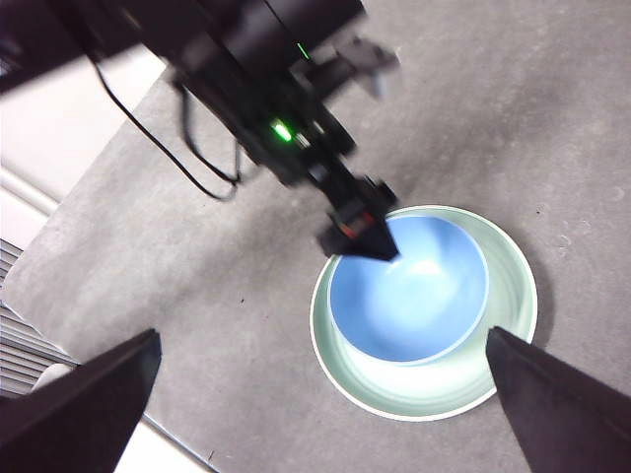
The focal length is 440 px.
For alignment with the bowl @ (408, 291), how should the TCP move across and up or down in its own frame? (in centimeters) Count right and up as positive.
[8, -13]
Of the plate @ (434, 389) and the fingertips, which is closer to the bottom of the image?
The plate @ (434, 389).
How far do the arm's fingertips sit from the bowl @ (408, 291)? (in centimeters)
31
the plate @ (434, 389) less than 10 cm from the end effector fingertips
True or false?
False.
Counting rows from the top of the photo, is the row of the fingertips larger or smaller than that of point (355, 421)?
Smaller.
